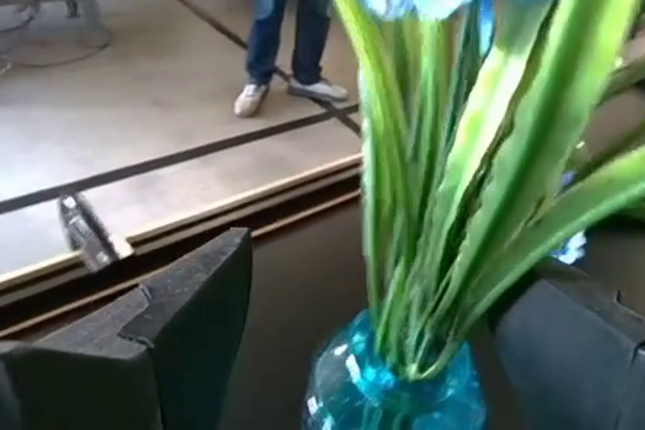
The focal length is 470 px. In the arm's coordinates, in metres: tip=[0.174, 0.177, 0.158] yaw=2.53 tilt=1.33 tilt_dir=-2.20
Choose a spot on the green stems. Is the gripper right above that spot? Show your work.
Green stems: pixel (503, 203)
Going straight down, the gripper lands at: (370, 254)
Offset right in the picture ≈ 0.017 m
Offset up in the picture ≈ -0.020 m (measured parallel to the ground, though from here the point appears above the landing spot)
Picture right, in the arm's axes = (cos(yaw), sin(yaw)) = (cos(2.53), sin(2.53)) = (-0.819, 0.574)
Picture up, in the arm's axes = (-sin(yaw), cos(yaw)) = (-0.574, -0.819)
Move = offset right × picture right + offset up × picture up = 0.017 × (-0.819, 0.574) + (-0.020) × (-0.574, -0.819) = (-0.002, 0.026) m
Goal = tip + move = (0.174, 0.177) + (-0.002, 0.026) = (0.172, 0.203) m
Length of the move = √((-0.002)² + 0.026²) = 0.026 m
Lined up (within 0.02 m)? 0.026 ≥ 0.02, so no
